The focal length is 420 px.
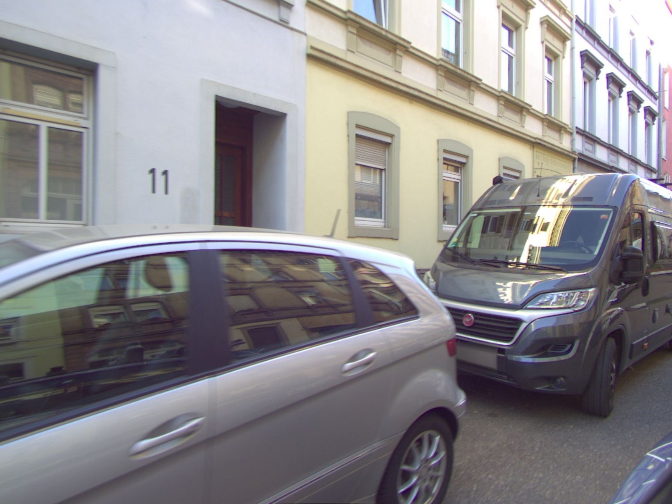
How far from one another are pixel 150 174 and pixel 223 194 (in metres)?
1.92

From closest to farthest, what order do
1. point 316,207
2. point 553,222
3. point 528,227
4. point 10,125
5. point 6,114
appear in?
point 6,114 → point 10,125 → point 528,227 → point 316,207 → point 553,222

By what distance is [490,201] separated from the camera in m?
5.54

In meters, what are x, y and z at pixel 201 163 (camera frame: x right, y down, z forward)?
(-1.79, -1.13, 5.48)

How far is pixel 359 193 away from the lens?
7.66 m

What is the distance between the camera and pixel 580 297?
3921 millimetres

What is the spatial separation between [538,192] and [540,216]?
224 centimetres

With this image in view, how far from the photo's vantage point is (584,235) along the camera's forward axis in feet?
17.3

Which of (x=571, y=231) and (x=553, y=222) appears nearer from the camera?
(x=571, y=231)

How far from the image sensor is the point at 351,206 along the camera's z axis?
24.0 ft

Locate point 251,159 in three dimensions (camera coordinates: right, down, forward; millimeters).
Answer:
(-1458, -1534, 7143)

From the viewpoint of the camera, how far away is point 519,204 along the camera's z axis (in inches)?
205

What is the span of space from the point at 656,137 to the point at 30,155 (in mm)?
25687

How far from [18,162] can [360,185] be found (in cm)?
516

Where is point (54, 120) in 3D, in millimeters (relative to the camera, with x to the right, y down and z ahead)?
(-3155, -1415, 4574)

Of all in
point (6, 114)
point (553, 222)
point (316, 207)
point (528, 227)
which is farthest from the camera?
point (553, 222)

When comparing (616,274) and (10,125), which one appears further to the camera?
(10,125)

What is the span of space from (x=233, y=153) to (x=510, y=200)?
447 cm

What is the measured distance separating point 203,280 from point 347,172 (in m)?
5.19

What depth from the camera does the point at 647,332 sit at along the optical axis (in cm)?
734

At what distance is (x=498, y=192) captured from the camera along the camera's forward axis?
555 cm

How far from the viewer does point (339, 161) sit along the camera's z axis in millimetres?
7109

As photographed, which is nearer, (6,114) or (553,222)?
(6,114)
